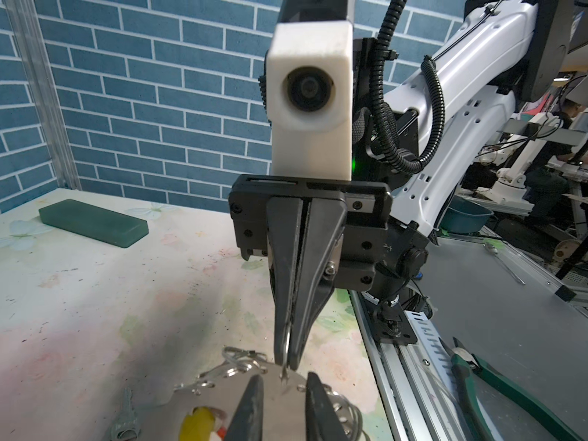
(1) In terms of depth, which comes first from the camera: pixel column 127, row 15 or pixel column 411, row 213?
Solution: pixel column 411, row 213
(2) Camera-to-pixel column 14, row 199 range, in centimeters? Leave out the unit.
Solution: 51.7
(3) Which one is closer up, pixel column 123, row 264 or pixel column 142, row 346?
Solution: pixel column 142, row 346
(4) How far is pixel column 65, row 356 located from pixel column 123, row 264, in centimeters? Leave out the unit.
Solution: 17.1
